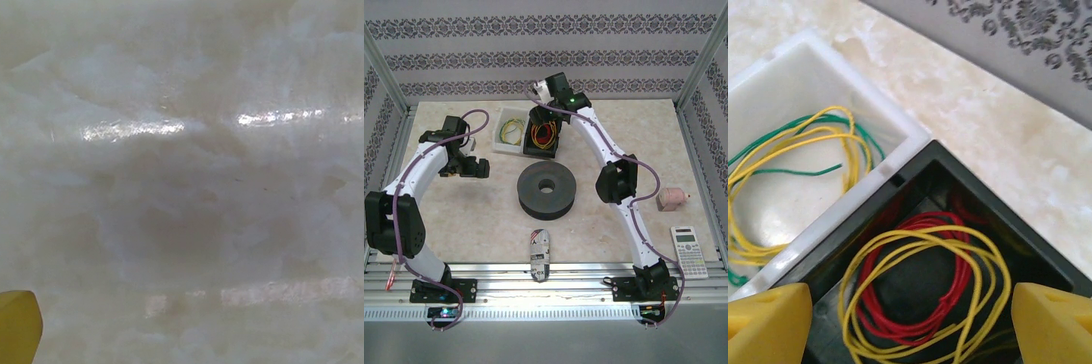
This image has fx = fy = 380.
Which lies at a shorter distance from the camera: the counter at pixel (x=232, y=66) or the surface at (x=26, y=300)?

The surface at (x=26, y=300) is closest.

how far away is the surface at (x=87, y=169) from the camera in this shot

Close to 20.3 centimetres.

At what distance from the camera does the surface at (x=94, y=331) appear?

Somewhere near 22.4 centimetres.

Please tell me the depth of the surface at (x=78, y=236) as seen from the camera.

The depth is 21.1 centimetres.

How far away does the surface at (x=71, y=108) sit from the point where this was shot?

Its depth is about 19.6 centimetres.

